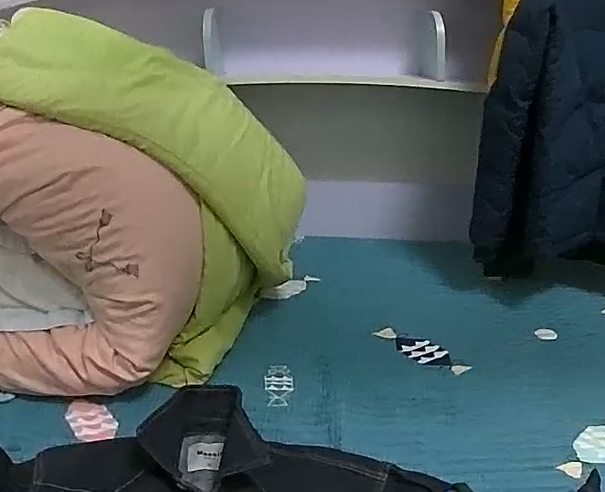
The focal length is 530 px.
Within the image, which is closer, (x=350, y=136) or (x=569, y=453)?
(x=569, y=453)

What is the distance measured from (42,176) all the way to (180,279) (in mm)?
234

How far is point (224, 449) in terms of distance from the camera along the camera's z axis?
1.851 ft

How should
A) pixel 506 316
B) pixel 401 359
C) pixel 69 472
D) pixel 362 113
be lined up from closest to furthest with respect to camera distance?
pixel 69 472 < pixel 401 359 < pixel 506 316 < pixel 362 113

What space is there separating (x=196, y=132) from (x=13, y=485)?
1.801 ft

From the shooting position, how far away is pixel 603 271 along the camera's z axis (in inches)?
44.10

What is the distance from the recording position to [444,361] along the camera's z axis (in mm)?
802

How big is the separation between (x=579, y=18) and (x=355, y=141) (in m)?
0.585

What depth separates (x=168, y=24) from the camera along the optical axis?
103.0 centimetres

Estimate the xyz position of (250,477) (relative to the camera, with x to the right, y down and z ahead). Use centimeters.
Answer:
(-5.5, 26.4, 56.5)

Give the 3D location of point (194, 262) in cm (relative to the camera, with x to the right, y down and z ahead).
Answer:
(-14.9, 2.2, 71.9)

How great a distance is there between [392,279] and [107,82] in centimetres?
65.1

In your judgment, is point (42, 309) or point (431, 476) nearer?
point (431, 476)

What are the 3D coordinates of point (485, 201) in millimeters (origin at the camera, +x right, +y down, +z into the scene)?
(330, -88, 916)

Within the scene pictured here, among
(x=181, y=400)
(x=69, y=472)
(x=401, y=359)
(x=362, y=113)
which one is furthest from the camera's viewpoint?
(x=362, y=113)

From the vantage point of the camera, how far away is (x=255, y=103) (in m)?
1.144

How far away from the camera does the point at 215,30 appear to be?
98.3 centimetres

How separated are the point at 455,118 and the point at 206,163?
65.9 centimetres

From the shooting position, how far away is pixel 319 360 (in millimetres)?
800

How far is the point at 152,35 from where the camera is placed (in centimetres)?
103.7

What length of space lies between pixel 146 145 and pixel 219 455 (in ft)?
1.394

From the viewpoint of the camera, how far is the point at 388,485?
0.560 metres

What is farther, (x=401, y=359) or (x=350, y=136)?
(x=350, y=136)
